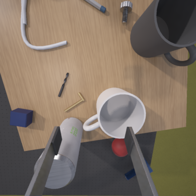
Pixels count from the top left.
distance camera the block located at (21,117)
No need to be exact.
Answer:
The camera is 24 centimetres from the block located at (21,117).
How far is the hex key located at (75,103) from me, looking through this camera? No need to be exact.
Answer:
I'd estimate 26 centimetres.
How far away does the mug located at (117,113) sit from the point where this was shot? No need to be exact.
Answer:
The depth is 27 centimetres.
